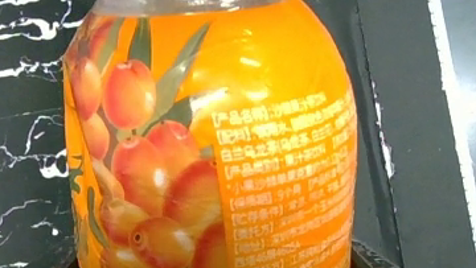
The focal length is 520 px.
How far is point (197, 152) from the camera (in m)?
0.083
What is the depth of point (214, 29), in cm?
8.5
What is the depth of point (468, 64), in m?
0.432
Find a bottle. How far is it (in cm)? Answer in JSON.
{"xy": [210, 111], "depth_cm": 8.3}
